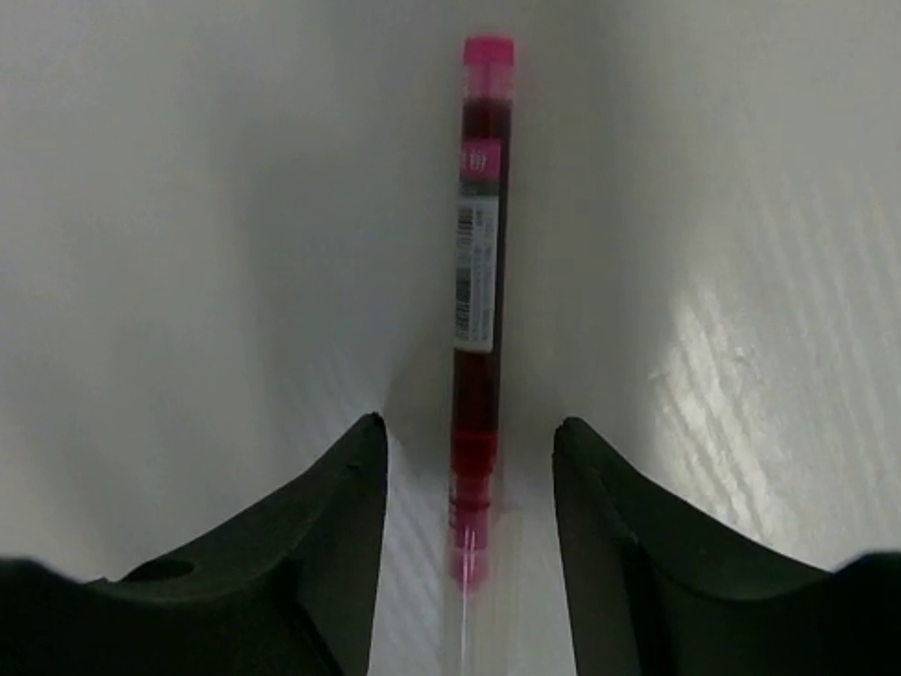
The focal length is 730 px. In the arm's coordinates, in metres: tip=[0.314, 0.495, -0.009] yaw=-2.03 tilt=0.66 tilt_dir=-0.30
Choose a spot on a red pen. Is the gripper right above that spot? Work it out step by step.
Red pen: pixel (479, 272)
Spot straight below the gripper: (470, 431)
Error right in the image ≈ 0.002 m
Error up in the image ≈ 0.034 m
Image right, in the arm's axes = (cos(yaw), sin(yaw)) = (cos(-2.03), sin(-2.03)) = (-0.443, -0.896)
Image up, in the arm's axes = (-sin(yaw), cos(yaw)) = (0.896, -0.443)
Move = error right · image right + error up · image up = 0.002 · (-0.443, -0.896) + 0.034 · (0.896, -0.443) = (0.030, -0.017) m
Target = tip + move = (0.314, 0.495) + (0.030, -0.017) = (0.344, 0.478) m
Length of the move = √(0.030² + (-0.017)²) = 0.034 m
Lined up (within 0.02 m)? 0.034 ≥ 0.02, so no
